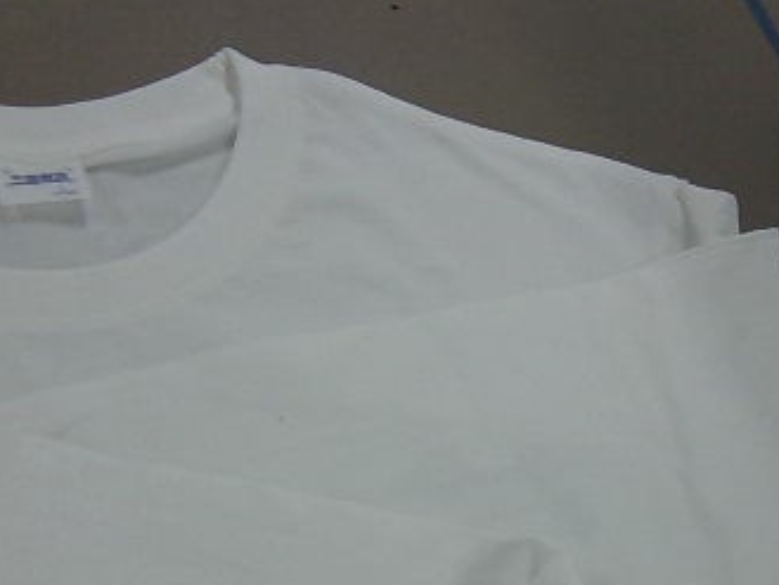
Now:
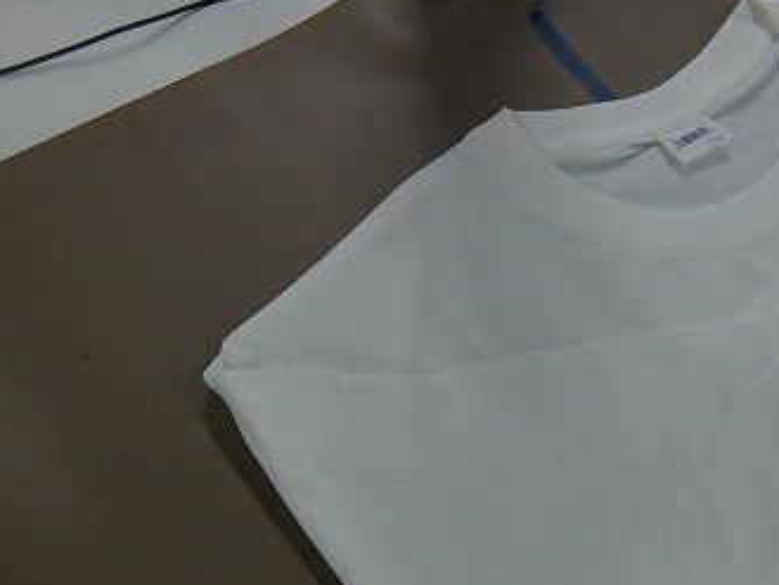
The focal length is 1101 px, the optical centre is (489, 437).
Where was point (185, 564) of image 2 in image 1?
out of view
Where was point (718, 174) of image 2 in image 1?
[52, 236]
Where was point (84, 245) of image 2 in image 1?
out of view
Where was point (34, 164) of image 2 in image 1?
out of view
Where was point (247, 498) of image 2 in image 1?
out of view
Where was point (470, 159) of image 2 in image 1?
out of view
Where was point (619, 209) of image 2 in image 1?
out of view
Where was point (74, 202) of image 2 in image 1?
out of view
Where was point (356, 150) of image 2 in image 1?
out of view
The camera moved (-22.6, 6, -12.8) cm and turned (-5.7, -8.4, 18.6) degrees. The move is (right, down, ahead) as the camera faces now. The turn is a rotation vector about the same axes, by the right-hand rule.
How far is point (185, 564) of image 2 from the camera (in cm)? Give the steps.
Same point in image 1: out of view, so can't triangulate
Depth by eye ≈ 42.5 cm
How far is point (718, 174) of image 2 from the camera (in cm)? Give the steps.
Same point in image 1: (52, 236)
Lens distortion: small
Corrected for the turn = (52, 236) rotated by (5.7, 8.4, -18.6) degrees = (165, 256)
Parallax in x = 165 - 718 = -553 px
Pixels from centre = 165 - 489 = -324 px
Depth = (focal length · move right - pixels from centre · move ahead) / parallax = (1101 · (-22.6) - (-324) · (-12.8)) / (-553) = (-24882.6 - 4147.2) / (-553) = -29029.8 / (-553) = 52.5 cm
